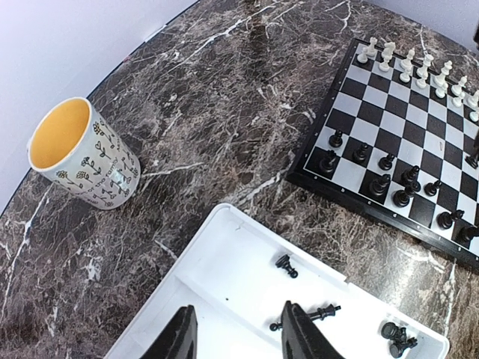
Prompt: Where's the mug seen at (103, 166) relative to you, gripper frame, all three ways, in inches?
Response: Left by 5.2 inches, up by 0.2 inches, forward by 6.2 inches.

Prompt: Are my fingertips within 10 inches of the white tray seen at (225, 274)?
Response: Yes.

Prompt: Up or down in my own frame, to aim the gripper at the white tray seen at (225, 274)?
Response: Down.

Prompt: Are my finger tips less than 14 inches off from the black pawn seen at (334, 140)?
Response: Yes.

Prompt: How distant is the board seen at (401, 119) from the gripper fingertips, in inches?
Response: 12.1 inches.

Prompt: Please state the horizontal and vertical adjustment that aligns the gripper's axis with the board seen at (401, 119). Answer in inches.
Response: Right by 8.2 inches, up by 1.9 inches.

